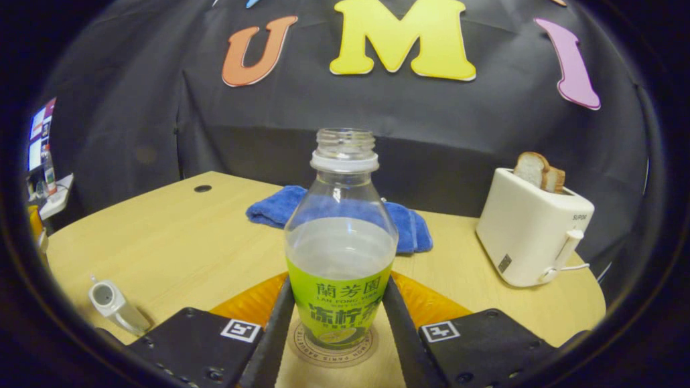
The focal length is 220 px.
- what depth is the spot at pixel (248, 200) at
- about 0.443 m
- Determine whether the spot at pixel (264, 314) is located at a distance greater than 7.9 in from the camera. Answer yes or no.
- no
